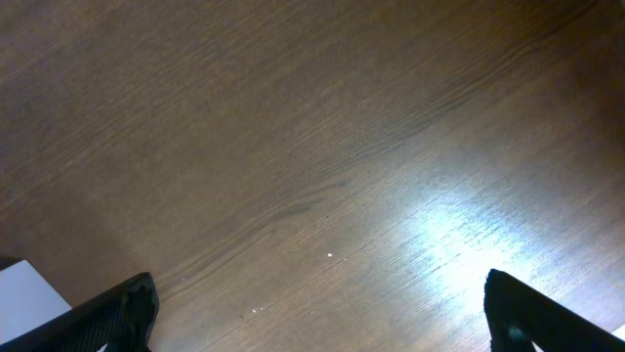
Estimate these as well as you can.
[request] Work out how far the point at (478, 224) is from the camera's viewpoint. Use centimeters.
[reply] 37.2 centimeters.
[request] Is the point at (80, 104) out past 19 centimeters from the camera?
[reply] Yes.
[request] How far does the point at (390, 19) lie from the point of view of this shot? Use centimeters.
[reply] 33.3 centimeters.
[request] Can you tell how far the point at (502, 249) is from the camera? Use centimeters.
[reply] 37.9 centimeters.
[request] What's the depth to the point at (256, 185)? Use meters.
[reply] 0.342 meters.
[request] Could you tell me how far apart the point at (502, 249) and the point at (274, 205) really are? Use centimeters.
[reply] 27.8 centimeters.
